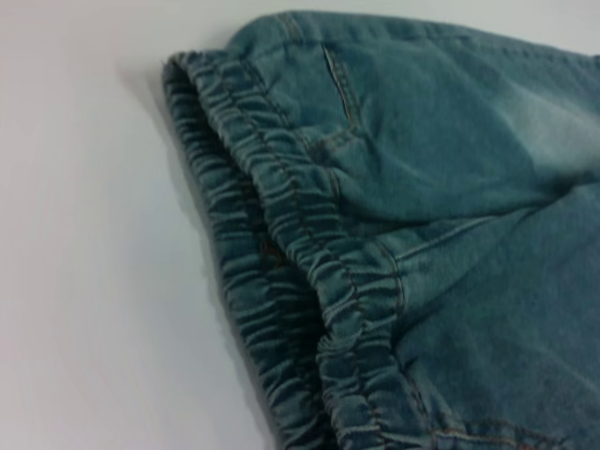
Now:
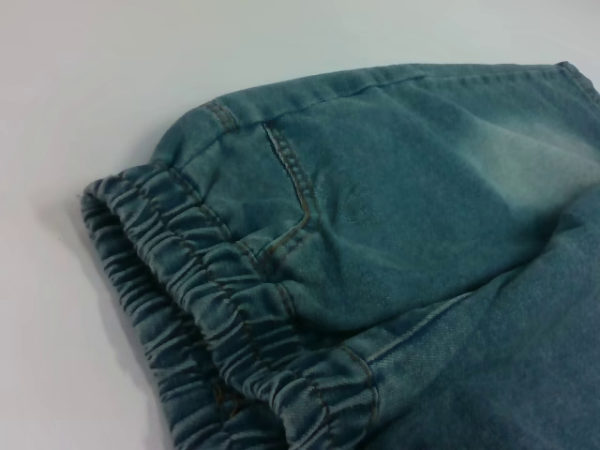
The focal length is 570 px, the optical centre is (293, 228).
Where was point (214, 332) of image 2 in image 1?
[269, 191]
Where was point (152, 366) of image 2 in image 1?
[210, 210]
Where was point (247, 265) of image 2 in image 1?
[300, 149]
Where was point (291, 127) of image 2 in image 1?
[346, 52]
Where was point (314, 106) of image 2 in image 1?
[369, 40]
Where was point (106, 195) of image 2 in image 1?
[188, 65]
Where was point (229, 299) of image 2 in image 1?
[283, 170]
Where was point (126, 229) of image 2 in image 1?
[201, 97]
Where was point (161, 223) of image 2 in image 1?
[231, 100]
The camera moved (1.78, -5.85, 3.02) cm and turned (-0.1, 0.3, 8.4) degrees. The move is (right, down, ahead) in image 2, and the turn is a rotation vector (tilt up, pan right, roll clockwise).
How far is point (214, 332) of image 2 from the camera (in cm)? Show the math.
In image 1: (269, 191)
Lens distortion: small
Corrected for the turn = (269, 191) rotated by (0.1, -0.3, -8.4) degrees = (261, 194)
Parallax in y = 194 - 332 = -138 px
Pixels from centre = 194 - 228 = -34 px
Depth = (focal length * move down - pixels from centre * move ahead) / parallax = (570 * (-5.85) - (-34) * 3.02) / (-138) = (-3334.5 - (-102.68)) / (-138) = -3231.82 / (-138) = 23.4 cm
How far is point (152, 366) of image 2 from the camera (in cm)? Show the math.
In image 1: (210, 210)
Lens distortion: small
Corrected for the turn = (210, 210) rotated by (0.1, -0.3, -8.4) degrees = (205, 222)
Parallax in y = 222 - 366 = -144 px
Pixels from centre = 222 - 228 = -6 px
Depth = (focal length * move down - pixels from centre * move ahead) / parallax = (570 * (-5.85) - (-6) * 3.02) / (-144) = (-3334.5 - (-18.12)) / (-144) = -3316.38 / (-144) = 23.0 cm
